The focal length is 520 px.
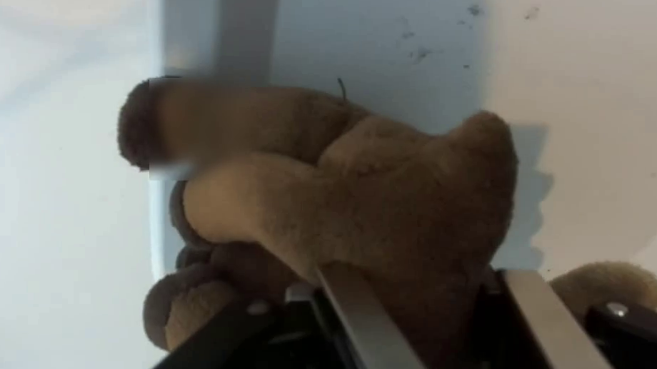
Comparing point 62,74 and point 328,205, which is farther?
point 62,74

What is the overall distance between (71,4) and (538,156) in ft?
0.92

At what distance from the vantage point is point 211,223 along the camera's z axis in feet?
0.50

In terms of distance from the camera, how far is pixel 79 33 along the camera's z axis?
326 mm

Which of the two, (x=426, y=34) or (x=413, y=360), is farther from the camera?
(x=426, y=34)

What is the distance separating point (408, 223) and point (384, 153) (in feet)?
0.07

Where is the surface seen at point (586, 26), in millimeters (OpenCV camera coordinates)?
(93, -57, 197)

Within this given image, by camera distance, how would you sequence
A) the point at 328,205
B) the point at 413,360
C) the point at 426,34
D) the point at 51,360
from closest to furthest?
the point at 413,360 < the point at 328,205 < the point at 426,34 < the point at 51,360

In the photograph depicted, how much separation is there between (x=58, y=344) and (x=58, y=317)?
38mm

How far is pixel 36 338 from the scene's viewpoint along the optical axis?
48.2 cm

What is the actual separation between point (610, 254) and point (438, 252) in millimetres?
181

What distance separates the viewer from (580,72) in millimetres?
207

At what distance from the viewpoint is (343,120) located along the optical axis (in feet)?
0.50

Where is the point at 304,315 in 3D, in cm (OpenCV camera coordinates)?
(-0.6, 3.0, 12.0)

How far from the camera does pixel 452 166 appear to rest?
122 millimetres

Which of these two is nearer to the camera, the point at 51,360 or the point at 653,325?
the point at 653,325

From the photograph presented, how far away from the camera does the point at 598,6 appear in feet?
0.63

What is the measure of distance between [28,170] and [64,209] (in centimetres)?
4.0

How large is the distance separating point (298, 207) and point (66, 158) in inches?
12.26

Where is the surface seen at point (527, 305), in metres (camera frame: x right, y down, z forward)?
(0.046, 0.028, 0.124)

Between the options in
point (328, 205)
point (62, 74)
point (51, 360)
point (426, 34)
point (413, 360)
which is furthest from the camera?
point (51, 360)

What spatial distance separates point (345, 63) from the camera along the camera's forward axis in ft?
0.65

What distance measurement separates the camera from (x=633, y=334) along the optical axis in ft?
0.38
